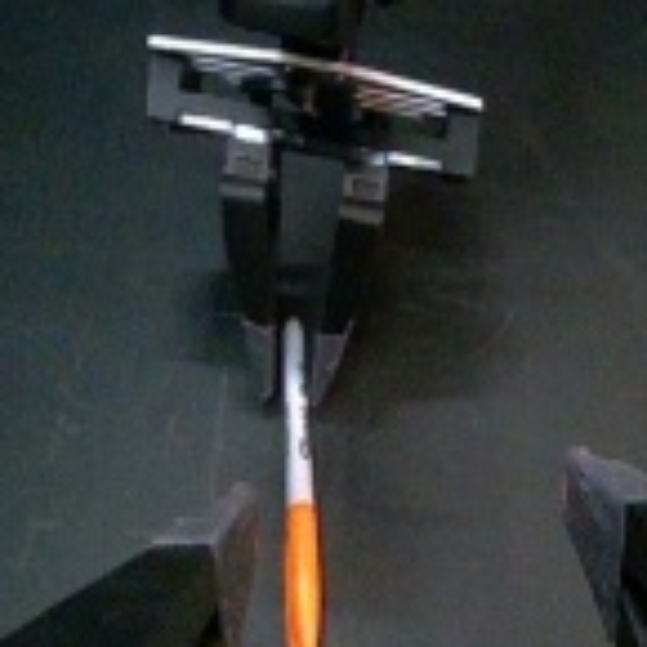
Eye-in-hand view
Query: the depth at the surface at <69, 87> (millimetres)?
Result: 513
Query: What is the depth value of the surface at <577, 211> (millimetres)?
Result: 457
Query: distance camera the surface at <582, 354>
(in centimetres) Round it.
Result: 40
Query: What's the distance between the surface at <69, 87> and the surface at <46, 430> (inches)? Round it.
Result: 9
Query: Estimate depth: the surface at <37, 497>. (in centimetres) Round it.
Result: 35
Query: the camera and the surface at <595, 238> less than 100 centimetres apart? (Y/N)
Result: Y
